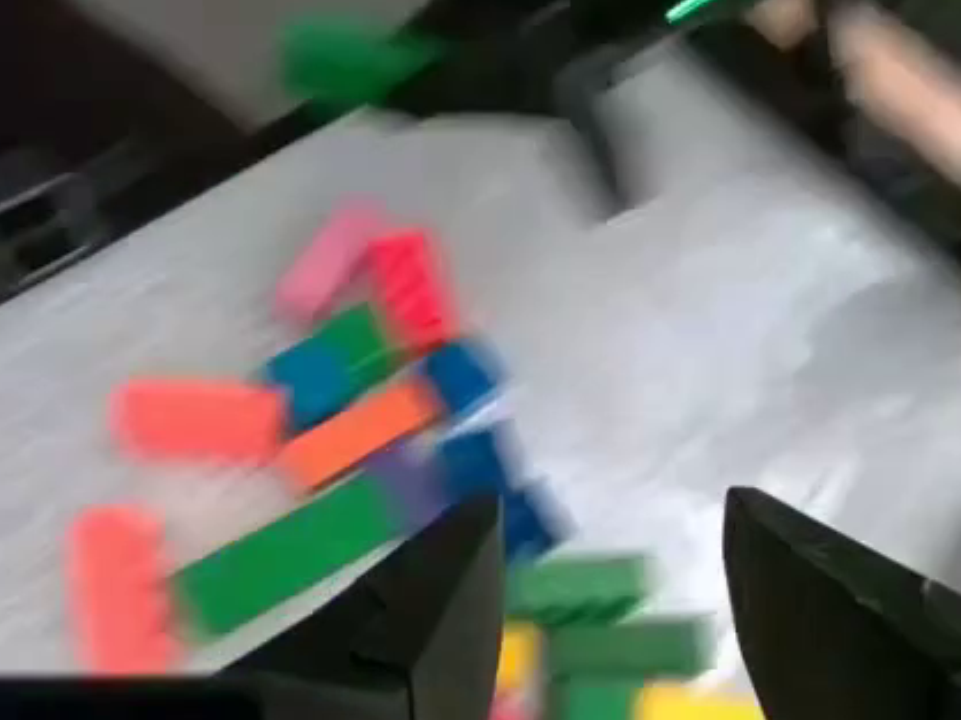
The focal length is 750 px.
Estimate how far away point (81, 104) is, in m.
0.392
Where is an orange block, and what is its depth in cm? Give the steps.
Location: (398, 410)
Edges: (286, 473), (432, 390)
Size in pixels = √((432 - 286)² + (473 - 390)²) = 168 px
Actual size ≈ 7.7 cm
Distance from the camera = focal length · actual size / size in pixels = 750 · 7.7 / 168 = 34.4 cm
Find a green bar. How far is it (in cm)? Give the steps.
Location: (265, 567)
Edges: (187, 610), (388, 502)
Size in pixels = √((388 - 187)² + (610 - 502)²) = 228 px
Actual size ≈ 9.0 cm
Distance from the camera = focal length · actual size / size in pixels = 750 · 9.0 / 228 = 29.6 cm
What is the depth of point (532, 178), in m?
0.460
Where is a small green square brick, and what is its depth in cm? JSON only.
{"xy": [642, 647], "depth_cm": 33.0}
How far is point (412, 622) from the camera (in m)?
0.067
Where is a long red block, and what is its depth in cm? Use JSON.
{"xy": [116, 567], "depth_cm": 28.1}
